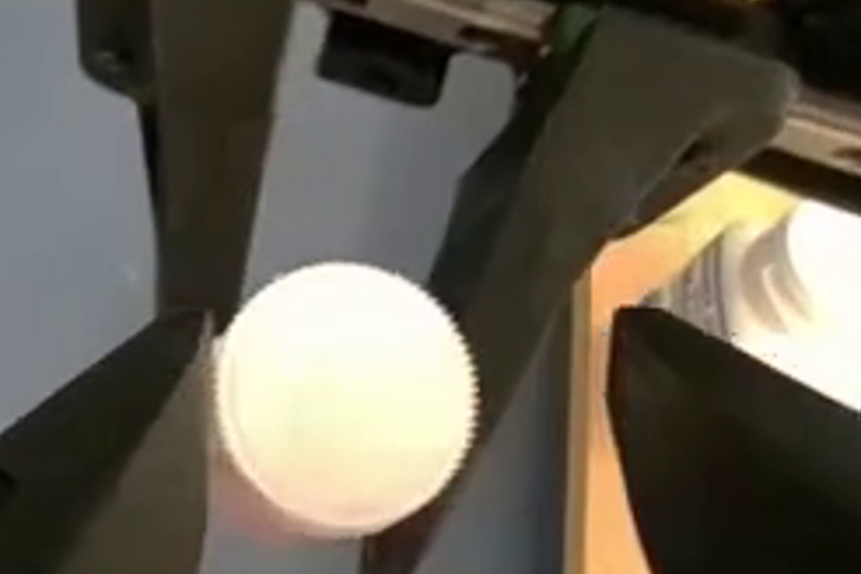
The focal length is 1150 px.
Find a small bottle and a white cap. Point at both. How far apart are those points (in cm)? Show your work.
Small bottle: pixel (810, 288), depth: about 25.5 cm
White cap: pixel (344, 362), depth: about 10.2 cm
Difference in the image plane: about 10.7 cm
Depth difference = 25.5 - 10.2 = 15.3 cm
Total distance = sqrt(difference in the image plane^2 + depth difference^2) = sqrt(10.7^2 + 15.3^2) = 18.7 cm
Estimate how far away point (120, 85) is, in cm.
17.3
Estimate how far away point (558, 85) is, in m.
0.147
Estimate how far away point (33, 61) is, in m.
0.380
